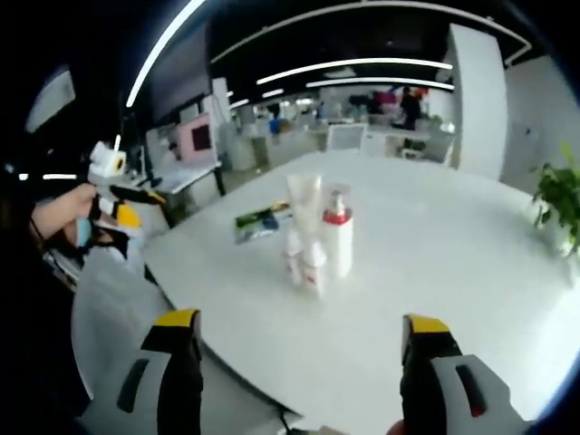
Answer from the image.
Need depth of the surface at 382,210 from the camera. Roughly 51.3 cm.
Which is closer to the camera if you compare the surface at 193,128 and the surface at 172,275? The nearer one is the surface at 172,275.
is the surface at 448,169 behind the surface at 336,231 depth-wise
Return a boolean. True
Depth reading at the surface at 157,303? About 31.1 cm from the camera.
